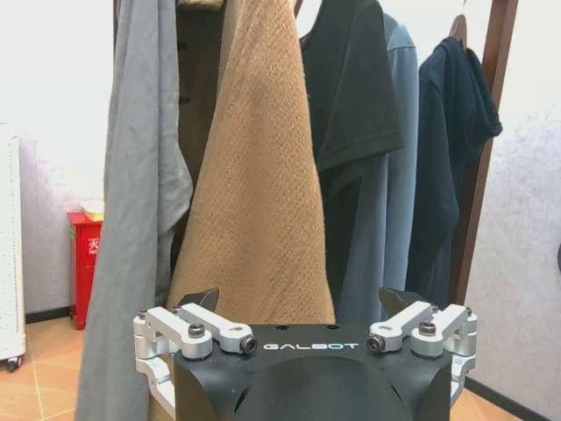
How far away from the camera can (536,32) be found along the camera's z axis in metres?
1.28

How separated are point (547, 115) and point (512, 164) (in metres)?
0.20

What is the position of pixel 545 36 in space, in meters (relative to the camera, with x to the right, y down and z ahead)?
(0.966, -0.656, 1.260)

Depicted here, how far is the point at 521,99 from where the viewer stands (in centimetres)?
131.7

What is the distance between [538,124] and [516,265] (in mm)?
546

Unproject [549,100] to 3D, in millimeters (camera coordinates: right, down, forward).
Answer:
(981, -423, 1261)

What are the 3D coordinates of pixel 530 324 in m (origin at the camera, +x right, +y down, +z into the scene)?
(0.981, 0.434, 1.354)

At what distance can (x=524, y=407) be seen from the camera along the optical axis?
1.38m

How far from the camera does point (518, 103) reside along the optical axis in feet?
4.36

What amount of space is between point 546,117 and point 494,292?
2.334 ft

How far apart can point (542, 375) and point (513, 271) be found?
1.349ft

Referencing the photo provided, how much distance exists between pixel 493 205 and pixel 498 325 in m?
0.50

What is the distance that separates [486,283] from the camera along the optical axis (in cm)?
145.3

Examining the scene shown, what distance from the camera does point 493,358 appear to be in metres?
1.45

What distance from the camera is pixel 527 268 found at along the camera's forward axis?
1.34 m

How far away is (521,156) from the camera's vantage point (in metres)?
1.33

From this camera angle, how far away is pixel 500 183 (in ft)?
4.55
